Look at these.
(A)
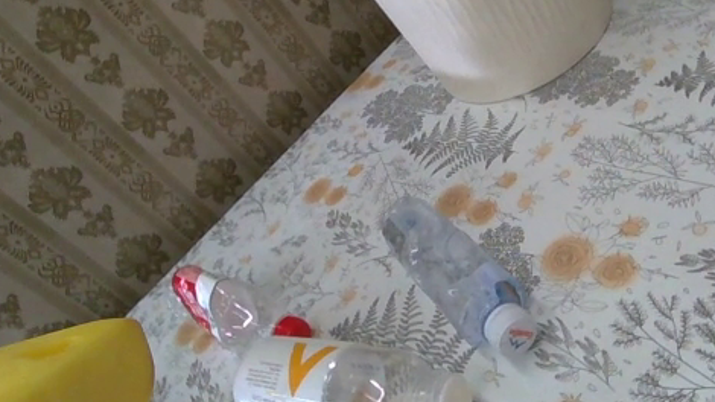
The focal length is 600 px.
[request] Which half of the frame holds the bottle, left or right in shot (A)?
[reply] Right.
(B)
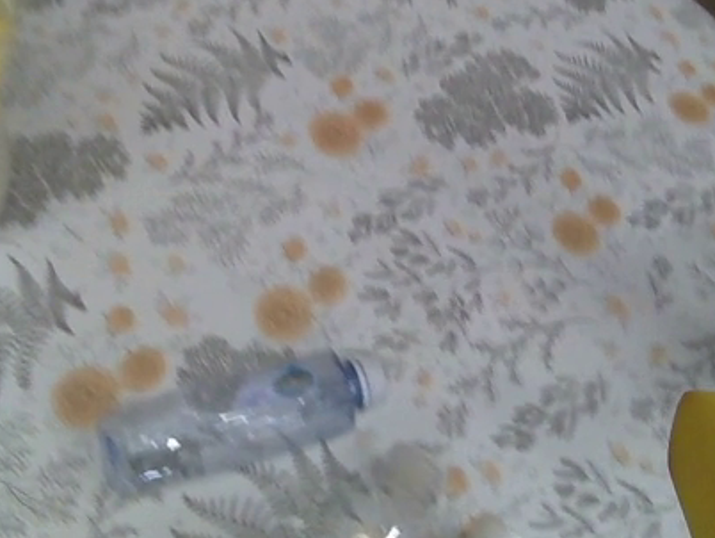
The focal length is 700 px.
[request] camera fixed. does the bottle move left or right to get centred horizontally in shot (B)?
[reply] Right.
